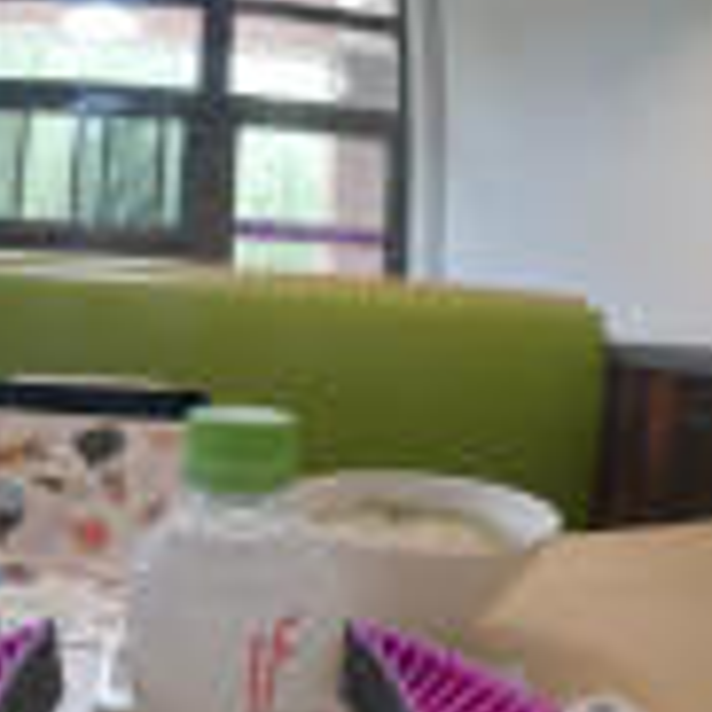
estimated depth of the surface at <629, 504>: 1.27 m
the surface at <575, 465> → the surface at <520, 121> length: 1.38 m
depth at the surface at <348, 89>: 3.20 m
the surface at <575, 465> camera range: 1.35 m
true distance the surface at <684, 551> to the surface at <176, 684>: 0.69 m
